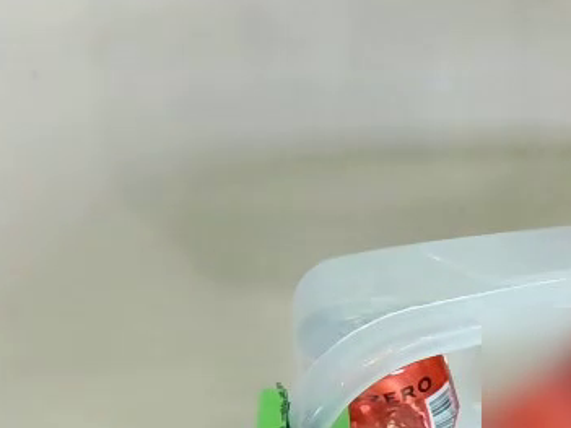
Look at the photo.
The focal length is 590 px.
viewer distance to pixel (140, 420) ... 38.9cm.
pixel (15, 425) → pixel (335, 12) length ... 35.4cm.
pixel (15, 425) z distance from camera ... 37.8cm.
pixel (495, 209) depth (from camera) ... 37.9cm.
